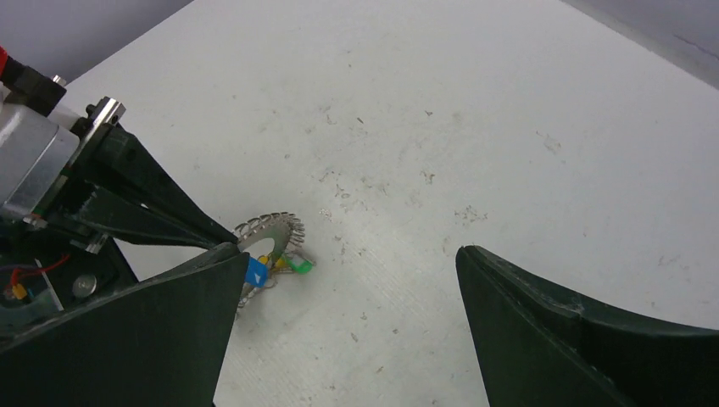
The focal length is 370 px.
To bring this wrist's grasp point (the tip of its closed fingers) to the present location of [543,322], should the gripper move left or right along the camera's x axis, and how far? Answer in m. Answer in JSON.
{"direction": "right", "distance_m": 0.043}

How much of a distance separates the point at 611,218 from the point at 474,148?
0.174 metres

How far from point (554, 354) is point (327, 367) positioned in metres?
0.353

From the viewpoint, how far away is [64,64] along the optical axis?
60.5 centimetres

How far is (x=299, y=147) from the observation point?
496 mm

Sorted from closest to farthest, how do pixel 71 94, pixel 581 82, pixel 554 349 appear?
pixel 554 349 < pixel 581 82 < pixel 71 94

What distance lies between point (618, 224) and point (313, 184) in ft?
1.186

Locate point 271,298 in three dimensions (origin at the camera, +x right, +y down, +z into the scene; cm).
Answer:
(-9.8, 10.9, 42.3)

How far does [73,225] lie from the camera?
0.683 ft

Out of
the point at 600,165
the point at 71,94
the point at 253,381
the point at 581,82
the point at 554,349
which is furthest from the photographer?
the point at 71,94

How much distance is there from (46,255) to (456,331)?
19.71 inches

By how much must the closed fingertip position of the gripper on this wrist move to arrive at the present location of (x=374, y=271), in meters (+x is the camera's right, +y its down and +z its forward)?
(0.023, 0.061, 0.273)

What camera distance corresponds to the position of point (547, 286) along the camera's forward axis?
0.307 feet

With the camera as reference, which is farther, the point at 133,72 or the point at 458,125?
the point at 133,72

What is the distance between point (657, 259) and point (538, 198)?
135 mm

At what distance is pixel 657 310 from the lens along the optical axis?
0.376 metres

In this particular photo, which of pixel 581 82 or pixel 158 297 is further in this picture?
pixel 581 82

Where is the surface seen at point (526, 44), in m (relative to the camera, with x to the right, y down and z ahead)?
(0.245, -0.228, 0.526)

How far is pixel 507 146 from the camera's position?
46.6cm

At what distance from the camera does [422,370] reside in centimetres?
37.8

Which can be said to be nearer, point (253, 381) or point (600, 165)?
point (253, 381)

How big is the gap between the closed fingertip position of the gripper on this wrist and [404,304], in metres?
0.278

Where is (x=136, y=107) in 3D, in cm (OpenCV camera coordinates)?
(-33.5, -14.6, 55.6)

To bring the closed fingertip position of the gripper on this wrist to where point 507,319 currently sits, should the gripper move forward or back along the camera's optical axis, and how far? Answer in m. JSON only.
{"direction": "back", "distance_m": 0.052}

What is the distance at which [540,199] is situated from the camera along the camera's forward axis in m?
0.435

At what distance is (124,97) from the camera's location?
56.7cm

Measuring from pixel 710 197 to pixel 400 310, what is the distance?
1.236 feet
